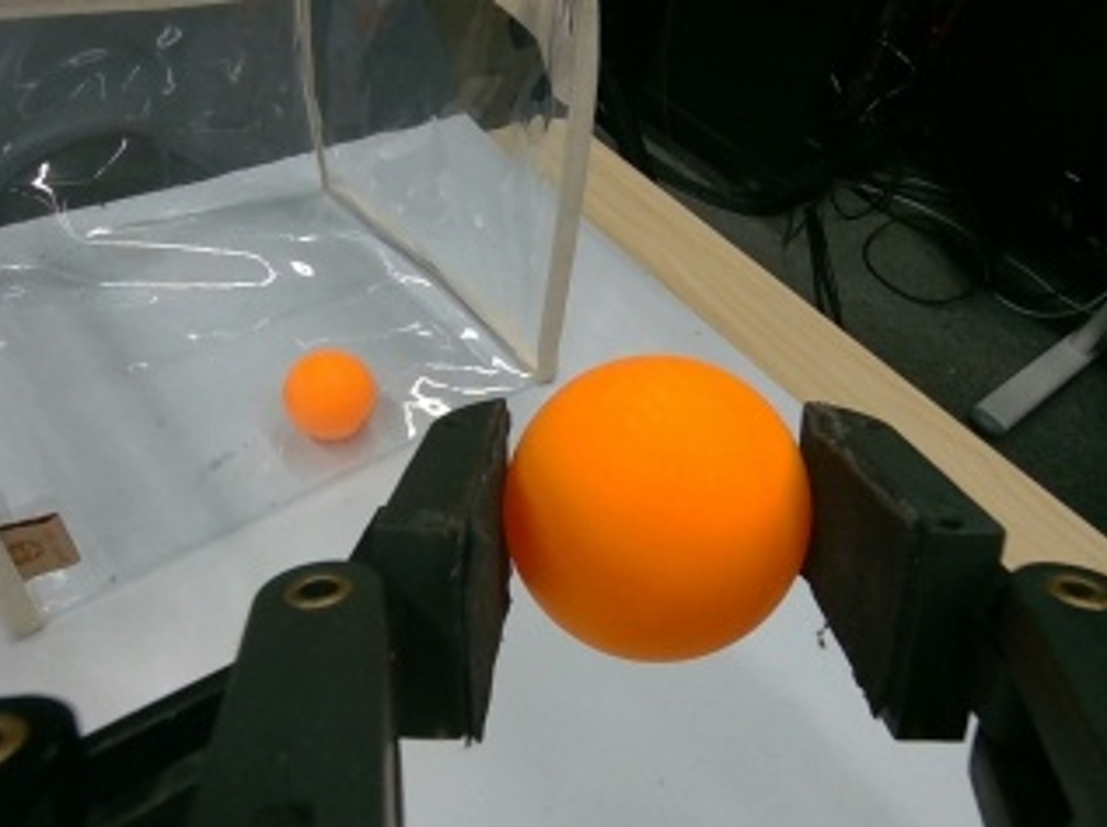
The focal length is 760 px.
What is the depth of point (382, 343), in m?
0.395
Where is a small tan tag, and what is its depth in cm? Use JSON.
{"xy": [36, 539], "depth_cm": 25.2}
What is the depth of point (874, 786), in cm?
29.0
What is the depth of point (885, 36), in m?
1.602
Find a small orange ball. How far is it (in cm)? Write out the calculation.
Position in the image: (330, 382)
Edge pixels: (288, 374), (369, 414)
Apparent size = sqrt((369 - 288)^2 + (414 - 374)^2) = 90 px
Physical size: about 3.9 cm
Depth = focal length * physical size / apparent size = 760 * 3.9 / 90 = 32.9 cm
